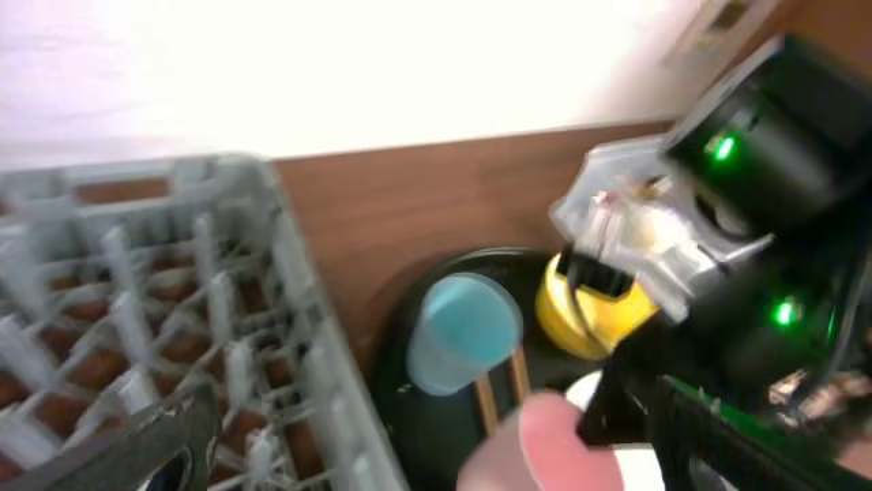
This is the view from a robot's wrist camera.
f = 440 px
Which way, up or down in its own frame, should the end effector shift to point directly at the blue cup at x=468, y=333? down
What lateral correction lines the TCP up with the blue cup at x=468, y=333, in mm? right 27 mm
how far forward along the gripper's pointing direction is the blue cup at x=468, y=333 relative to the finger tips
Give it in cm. 23.9 cm
